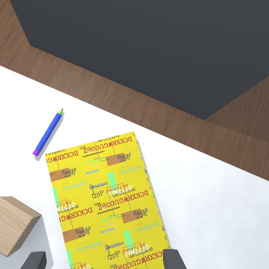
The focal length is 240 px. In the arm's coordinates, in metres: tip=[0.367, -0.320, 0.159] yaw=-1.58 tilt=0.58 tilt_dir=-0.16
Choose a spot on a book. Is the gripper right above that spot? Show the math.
Book: at (107, 212)
Spot straight below the gripper: (99, 216)
Offset right in the image ≈ 0.013 m
Offset up in the image ≈ 0.007 m
Image right, in the arm's axes = (cos(yaw), sin(yaw)) = (cos(-1.58), sin(-1.58)) = (-0.009, -1.000)
Image up, in the arm's axes = (-sin(yaw), cos(yaw)) = (1.000, -0.009)
Move = offset right · image right + offset up · image up = 0.013 · (-0.009, -1.000) + 0.007 · (1.000, -0.009) = (0.007, -0.013) m
Goal = tip + move = (0.367, -0.320) + (0.007, -0.013) = (0.374, -0.333) m
Distance to move = √(0.007² + (-0.013)²) = 0.015 m
Lined up (within 0.02 m)? 0.015 < 0.02, so yes
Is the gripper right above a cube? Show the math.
Cube: at (6, 225)
Spot straight below the gripper: (99, 216)
Offset right in the image ≈ -0.121 m
Offset up in the image ≈ -0.003 m
Image right, in the arm's axes = (cos(yaw), sin(yaw)) = (cos(-1.58), sin(-1.58)) = (-0.009, -1.000)
Image up, in the arm's axes = (-sin(yaw), cos(yaw)) = (1.000, -0.009)
Move = offset right · image right + offset up · image up = -0.121 · (-0.009, -1.000) + (-0.003) · (1.000, -0.009) = (-0.002, 0.121) m
Goal = tip + move = (0.367, -0.320) + (-0.002, 0.121) = (0.365, -0.199) m
Distance to move = √((-0.002)² + 0.121²) = 0.121 m
Lined up (within 0.02 m)? 0.121 ≥ 0.02, so no
